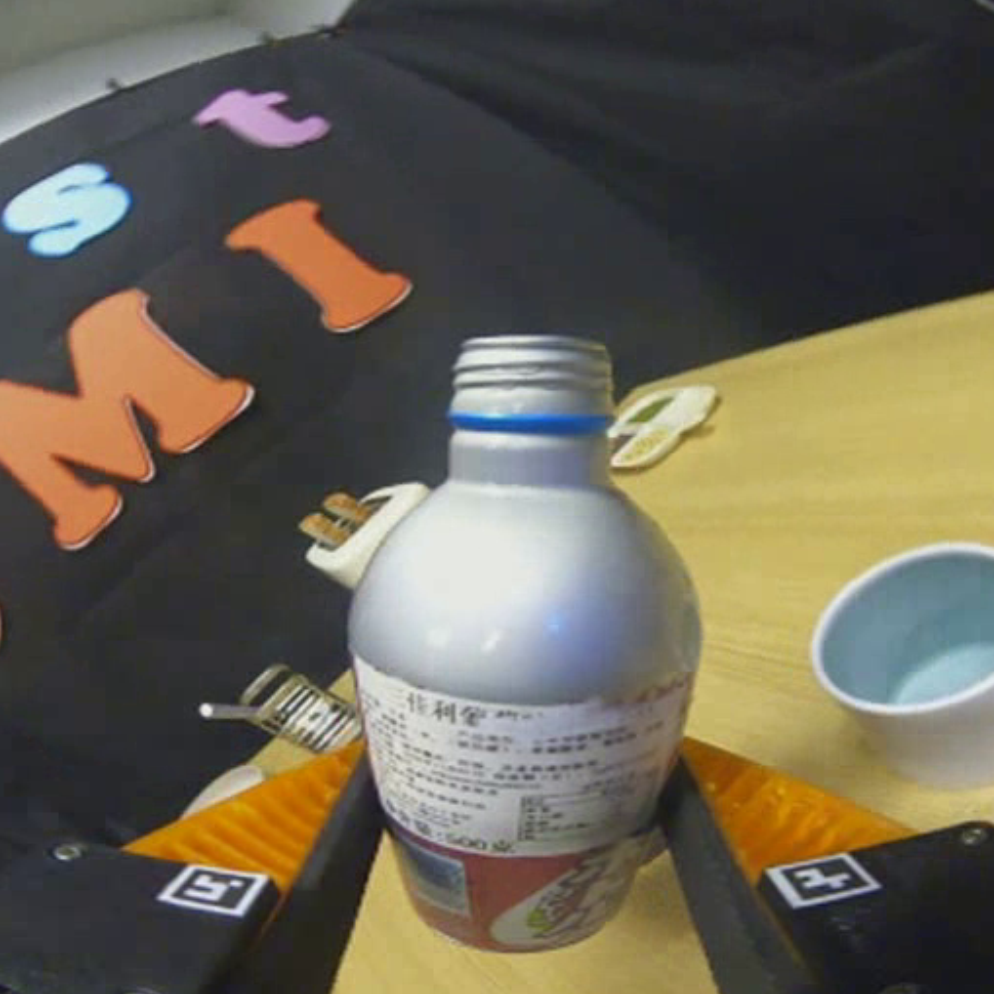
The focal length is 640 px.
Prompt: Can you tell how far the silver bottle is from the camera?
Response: Around 8.9 cm.

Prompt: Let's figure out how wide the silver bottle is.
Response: Around 5.7 cm, I'd say.

